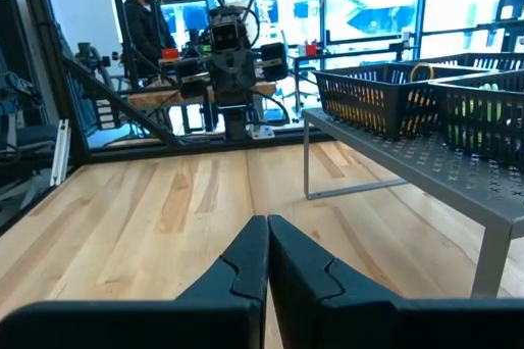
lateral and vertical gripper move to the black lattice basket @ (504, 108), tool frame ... Right: 171 millimetres, then up: 21 millimetres.
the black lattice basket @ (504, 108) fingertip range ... 218 millimetres.
